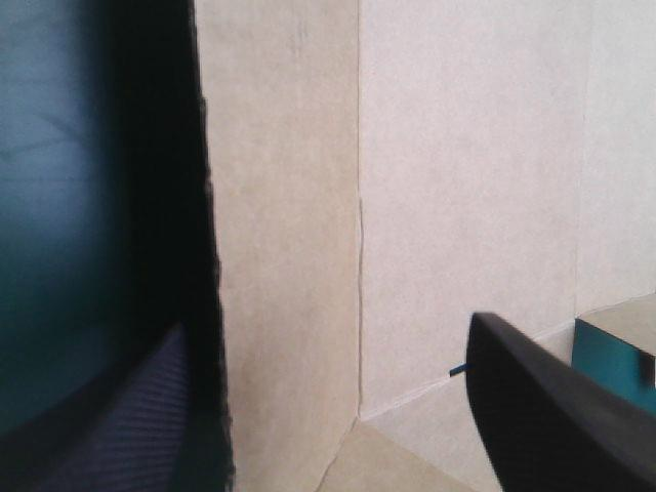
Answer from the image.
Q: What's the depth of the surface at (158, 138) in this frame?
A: Depth: 152 mm.
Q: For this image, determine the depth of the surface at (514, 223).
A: Somewhere near 269 mm.
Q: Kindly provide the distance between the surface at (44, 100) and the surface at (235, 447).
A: Estimated: 103 mm.
